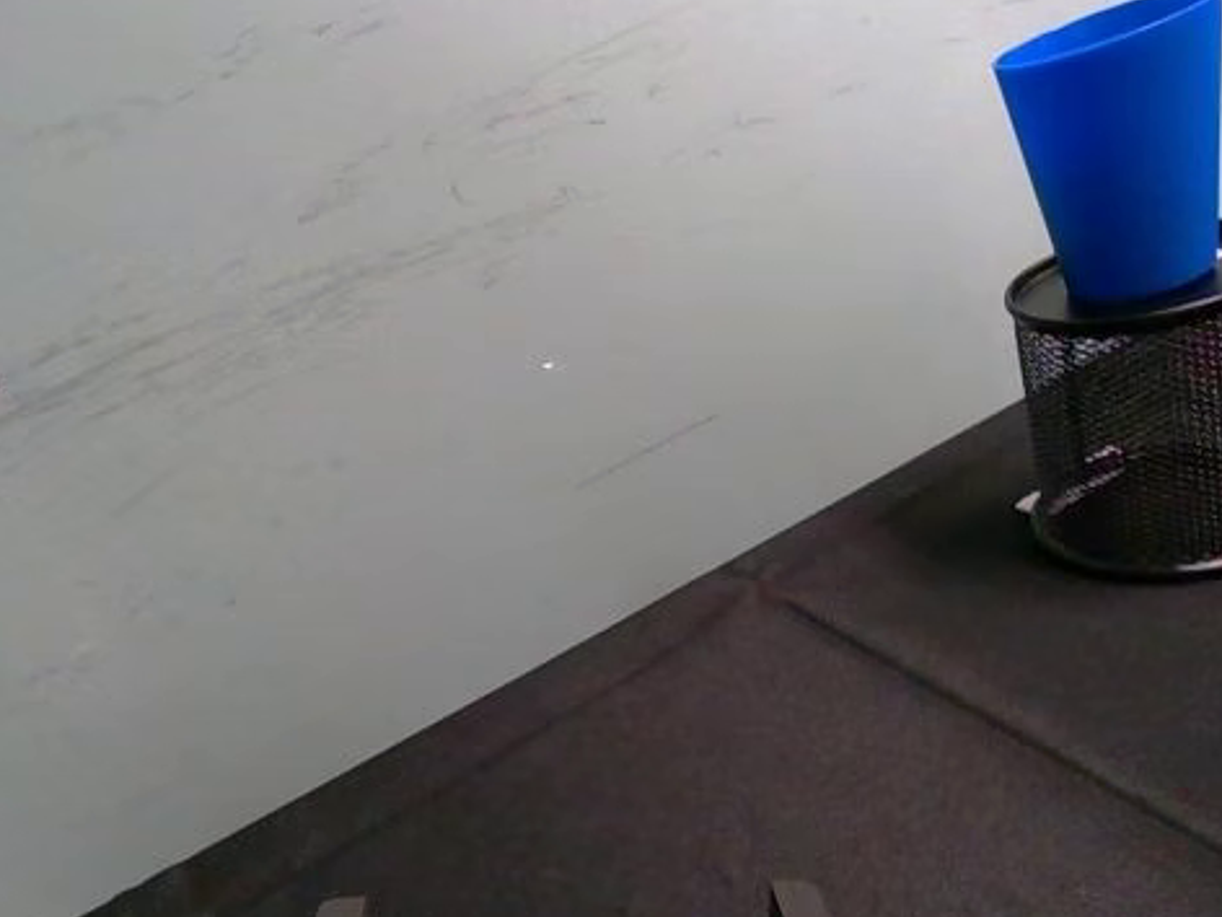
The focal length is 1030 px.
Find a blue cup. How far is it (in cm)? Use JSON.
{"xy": [1114, 91], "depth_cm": 29.2}
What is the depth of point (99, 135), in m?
0.575
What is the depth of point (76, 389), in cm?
61.1
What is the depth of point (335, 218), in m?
0.626
